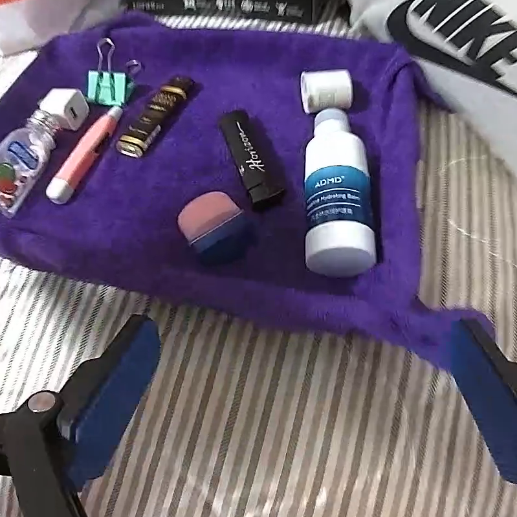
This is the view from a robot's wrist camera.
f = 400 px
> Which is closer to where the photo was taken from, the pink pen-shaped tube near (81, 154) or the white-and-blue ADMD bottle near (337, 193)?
The white-and-blue ADMD bottle
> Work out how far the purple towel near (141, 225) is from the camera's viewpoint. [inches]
9.1in
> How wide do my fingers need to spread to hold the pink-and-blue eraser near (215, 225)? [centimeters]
4.2cm
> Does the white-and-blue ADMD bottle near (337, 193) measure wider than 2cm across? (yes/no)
Yes
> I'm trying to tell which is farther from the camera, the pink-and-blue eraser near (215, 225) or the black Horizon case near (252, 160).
The black Horizon case
